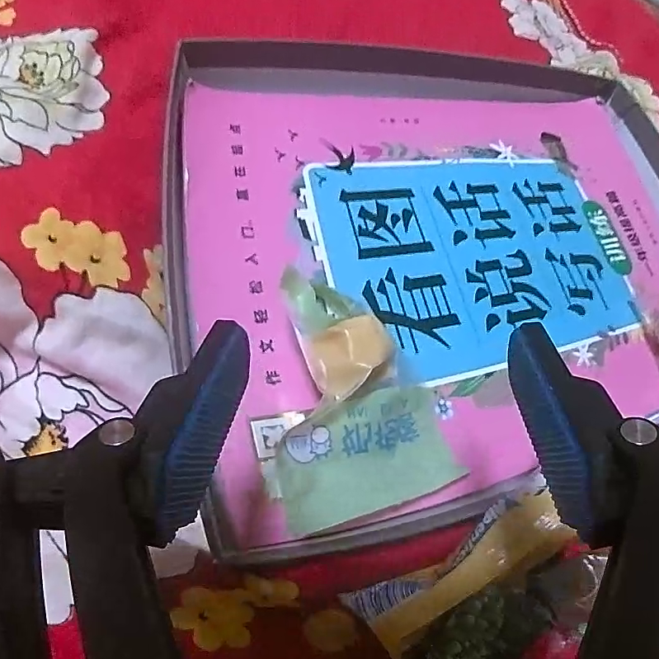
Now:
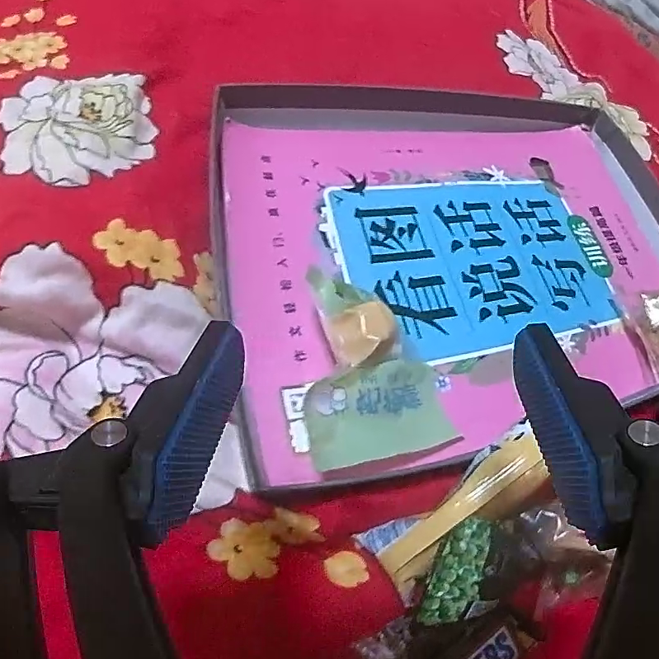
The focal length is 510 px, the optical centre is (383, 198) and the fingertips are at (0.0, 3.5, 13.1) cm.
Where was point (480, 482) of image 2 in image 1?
[494, 547]
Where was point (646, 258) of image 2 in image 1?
out of view
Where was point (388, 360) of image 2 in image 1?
[380, 388]
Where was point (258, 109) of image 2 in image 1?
[227, 69]
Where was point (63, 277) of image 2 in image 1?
out of view
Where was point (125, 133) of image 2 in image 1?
[69, 99]
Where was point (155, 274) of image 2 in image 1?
[94, 278]
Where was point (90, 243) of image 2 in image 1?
[18, 240]
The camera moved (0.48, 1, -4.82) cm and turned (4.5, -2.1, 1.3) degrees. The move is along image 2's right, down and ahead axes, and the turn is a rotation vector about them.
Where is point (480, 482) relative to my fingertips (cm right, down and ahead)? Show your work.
Match in image 1: (494, 547)
Lens distortion: too large to triangulate
Depth by eye ~ 16.3 cm
Right of the camera ~ 3.5 cm
Down from the camera ~ 10.3 cm
From the fingertips = (right, down, depth) - fingertips = (3.5, 10.3, 16.3) - (0.0, 3.5, 13.1) = (3.5, 6.8, 3.2) cm
Would the fingertips close on that exact spot? no
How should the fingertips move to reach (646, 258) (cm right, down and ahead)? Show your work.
Match in image 1: out of view, so can't triangulate
Depth by eye ~ 32.4 cm
Right of the camera ~ 18.5 cm
Down from the camera ~ 4.2 cm
From the fingertips = (right, down, depth) - fingertips = (18.5, 4.2, 32.4) - (0.0, 3.5, 13.1) = (18.5, 0.7, 19.3) cm
Would the fingertips close on that exact spot? no
